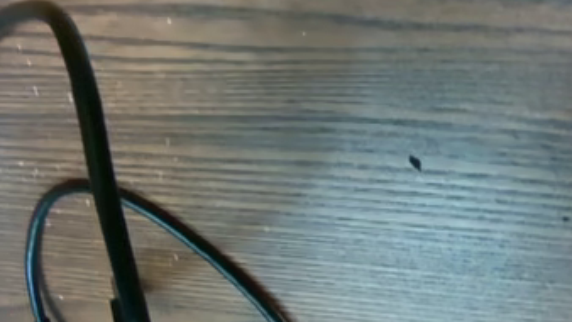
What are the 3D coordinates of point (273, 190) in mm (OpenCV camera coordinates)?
(-4, 10, 189)

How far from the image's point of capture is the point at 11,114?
0.668 ft

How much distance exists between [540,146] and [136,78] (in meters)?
0.126

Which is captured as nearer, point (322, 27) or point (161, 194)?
point (322, 27)

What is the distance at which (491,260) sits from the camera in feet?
0.587

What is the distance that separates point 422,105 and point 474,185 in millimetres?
31

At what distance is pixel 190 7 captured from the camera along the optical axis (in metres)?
0.166

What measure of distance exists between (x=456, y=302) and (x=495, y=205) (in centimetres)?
4.3

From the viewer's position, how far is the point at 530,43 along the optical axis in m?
0.144

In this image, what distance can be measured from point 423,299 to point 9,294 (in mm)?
187

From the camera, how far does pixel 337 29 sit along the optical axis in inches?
6.19

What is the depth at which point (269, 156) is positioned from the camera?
0.600 feet

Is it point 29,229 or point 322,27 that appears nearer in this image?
point 322,27

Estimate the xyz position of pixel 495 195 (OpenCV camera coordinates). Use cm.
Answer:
(6.6, 1.1, 16.7)

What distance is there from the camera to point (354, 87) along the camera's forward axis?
164 millimetres

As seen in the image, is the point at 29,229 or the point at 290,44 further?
the point at 29,229

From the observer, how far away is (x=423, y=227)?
180 millimetres

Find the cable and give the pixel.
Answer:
(107, 200)
